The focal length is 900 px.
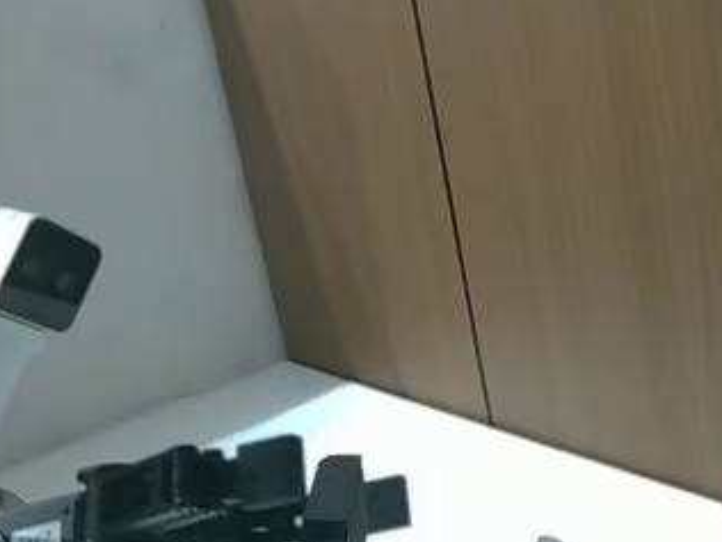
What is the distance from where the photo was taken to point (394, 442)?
763 millimetres

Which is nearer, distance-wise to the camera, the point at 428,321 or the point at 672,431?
the point at 672,431

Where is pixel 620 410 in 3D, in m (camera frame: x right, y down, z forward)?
(0.183, 0.099, 0.615)

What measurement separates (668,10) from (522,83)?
13.4 centimetres

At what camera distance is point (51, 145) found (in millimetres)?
869

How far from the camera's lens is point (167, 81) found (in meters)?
0.924

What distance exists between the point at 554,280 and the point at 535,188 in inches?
2.65

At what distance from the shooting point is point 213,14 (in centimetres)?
93.5

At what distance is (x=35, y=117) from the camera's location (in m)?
0.859

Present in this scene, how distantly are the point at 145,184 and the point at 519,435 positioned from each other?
45.1cm

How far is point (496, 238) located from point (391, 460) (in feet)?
0.670

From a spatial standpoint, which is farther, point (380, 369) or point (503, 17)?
point (380, 369)

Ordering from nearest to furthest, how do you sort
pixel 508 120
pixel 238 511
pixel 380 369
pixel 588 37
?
1. pixel 238 511
2. pixel 588 37
3. pixel 508 120
4. pixel 380 369

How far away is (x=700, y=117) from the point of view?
0.483 meters

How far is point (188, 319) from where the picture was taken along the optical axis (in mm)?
970

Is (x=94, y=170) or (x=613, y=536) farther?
(x=94, y=170)

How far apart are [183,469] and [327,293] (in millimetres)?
649

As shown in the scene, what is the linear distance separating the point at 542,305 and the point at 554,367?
5.0 cm

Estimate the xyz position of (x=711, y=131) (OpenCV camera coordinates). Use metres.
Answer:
(0.195, -0.078, 0.479)

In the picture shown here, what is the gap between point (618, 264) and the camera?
0.574m

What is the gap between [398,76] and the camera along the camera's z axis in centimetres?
71.2

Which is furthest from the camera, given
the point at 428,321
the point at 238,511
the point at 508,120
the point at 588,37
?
the point at 428,321

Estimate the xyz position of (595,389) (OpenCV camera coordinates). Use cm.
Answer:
(16.9, 8.6, 63.1)
